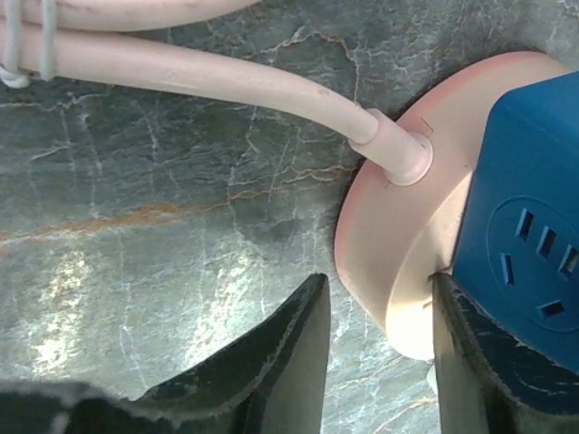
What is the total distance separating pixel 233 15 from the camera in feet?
0.34

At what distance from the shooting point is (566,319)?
10.2cm

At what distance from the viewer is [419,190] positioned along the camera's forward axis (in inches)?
4.99

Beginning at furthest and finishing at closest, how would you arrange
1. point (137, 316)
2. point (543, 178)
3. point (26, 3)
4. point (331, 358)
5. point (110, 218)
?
point (331, 358) → point (137, 316) → point (110, 218) → point (543, 178) → point (26, 3)

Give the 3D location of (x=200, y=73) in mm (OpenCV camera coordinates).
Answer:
(-14, -23, 88)

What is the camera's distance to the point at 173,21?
8.2cm

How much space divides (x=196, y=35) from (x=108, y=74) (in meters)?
0.03

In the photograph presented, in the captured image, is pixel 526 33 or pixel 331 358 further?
pixel 331 358

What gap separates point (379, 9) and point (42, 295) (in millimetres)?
96

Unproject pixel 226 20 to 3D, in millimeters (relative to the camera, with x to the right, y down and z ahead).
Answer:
(-11, -37, 103)

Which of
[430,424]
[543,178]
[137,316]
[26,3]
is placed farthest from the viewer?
[430,424]

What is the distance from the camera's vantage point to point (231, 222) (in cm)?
13.6

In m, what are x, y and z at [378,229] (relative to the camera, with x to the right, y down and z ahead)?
(0.023, 0.003, 0.135)

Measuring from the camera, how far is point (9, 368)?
134 millimetres

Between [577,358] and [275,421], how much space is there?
69 millimetres

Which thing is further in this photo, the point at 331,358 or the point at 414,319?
the point at 331,358

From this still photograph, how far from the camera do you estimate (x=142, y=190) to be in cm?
11.9

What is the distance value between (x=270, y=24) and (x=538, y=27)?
8.2cm

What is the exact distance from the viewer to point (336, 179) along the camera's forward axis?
14.3cm

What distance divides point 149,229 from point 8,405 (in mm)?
91

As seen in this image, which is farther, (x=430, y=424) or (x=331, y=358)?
(x=430, y=424)

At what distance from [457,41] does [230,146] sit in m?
0.06

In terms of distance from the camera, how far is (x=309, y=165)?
0.447 ft
